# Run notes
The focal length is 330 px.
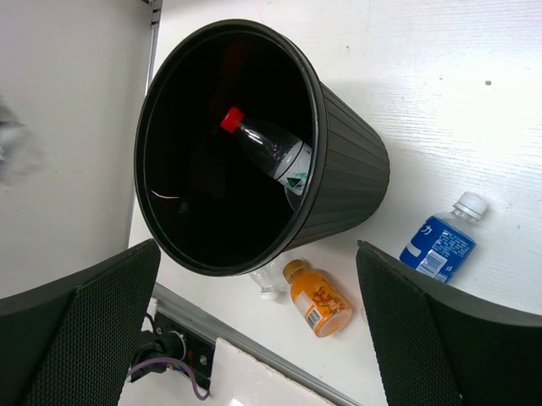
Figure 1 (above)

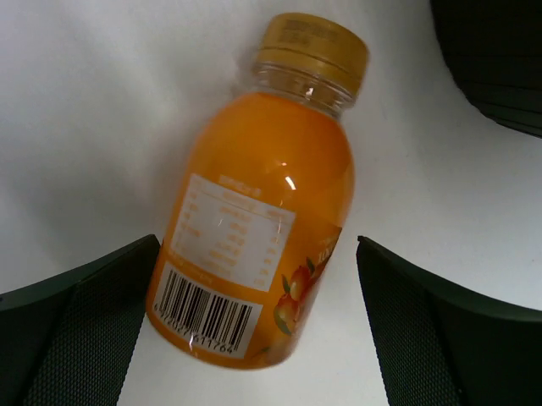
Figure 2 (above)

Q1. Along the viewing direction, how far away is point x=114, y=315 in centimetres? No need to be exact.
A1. about 11 centimetres

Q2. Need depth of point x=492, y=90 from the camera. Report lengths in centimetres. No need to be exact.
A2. about 14 centimetres

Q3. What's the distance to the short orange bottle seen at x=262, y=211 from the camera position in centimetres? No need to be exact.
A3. about 10 centimetres

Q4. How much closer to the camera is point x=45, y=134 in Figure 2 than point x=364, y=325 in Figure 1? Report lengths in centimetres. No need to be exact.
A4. 36 centimetres

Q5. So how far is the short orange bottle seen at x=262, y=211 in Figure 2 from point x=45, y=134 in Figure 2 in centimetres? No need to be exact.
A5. about 10 centimetres

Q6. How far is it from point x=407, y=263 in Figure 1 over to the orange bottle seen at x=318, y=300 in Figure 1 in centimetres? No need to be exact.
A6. about 13 centimetres

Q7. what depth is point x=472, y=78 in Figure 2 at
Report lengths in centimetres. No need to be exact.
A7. about 15 centimetres

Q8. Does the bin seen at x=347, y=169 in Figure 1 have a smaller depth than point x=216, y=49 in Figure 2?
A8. no

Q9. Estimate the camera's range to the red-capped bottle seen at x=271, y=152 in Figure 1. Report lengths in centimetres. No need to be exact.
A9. about 42 centimetres

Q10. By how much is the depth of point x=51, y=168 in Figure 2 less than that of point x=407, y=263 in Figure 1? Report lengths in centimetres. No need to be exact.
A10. 27 centimetres

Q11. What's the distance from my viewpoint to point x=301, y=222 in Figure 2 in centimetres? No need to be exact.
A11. about 10 centimetres

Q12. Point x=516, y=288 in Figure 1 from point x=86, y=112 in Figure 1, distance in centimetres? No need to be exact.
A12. about 89 centimetres

